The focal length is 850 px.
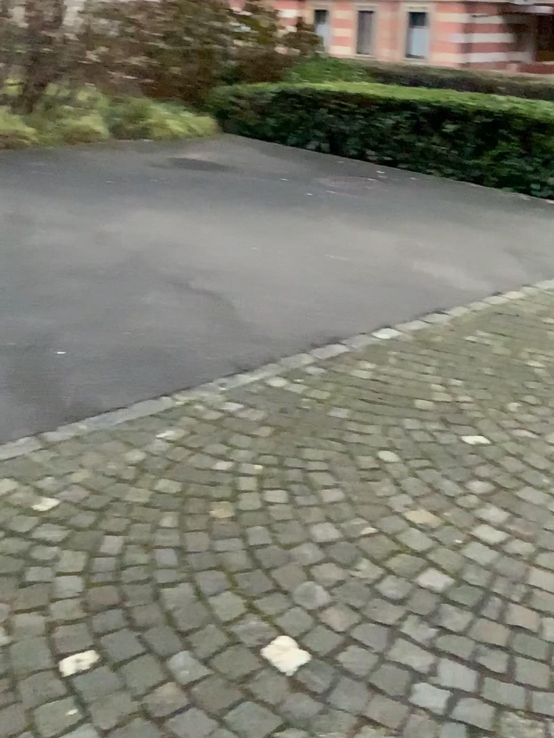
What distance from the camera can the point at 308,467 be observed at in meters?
3.04

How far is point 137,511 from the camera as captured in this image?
2.73 metres

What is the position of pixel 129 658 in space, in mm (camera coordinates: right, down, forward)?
(-362, 707, 2126)

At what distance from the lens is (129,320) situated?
14.2 feet

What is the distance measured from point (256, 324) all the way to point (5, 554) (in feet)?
7.01

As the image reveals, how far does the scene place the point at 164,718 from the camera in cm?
196

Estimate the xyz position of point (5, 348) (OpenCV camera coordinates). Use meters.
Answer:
(-1.26, -0.10, 3.94)

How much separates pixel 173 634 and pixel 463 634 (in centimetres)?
75

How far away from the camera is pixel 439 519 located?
2763 mm

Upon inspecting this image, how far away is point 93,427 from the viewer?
3.25 m

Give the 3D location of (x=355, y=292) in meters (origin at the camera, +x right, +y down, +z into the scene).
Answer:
(0.46, -0.45, 4.91)

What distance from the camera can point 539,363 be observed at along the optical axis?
403 cm

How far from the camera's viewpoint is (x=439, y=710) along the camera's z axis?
6.64ft

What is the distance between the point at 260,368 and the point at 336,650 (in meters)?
1.82

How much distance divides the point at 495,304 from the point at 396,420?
5.65ft

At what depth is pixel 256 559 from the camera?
2530mm

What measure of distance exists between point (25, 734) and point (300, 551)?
94 centimetres
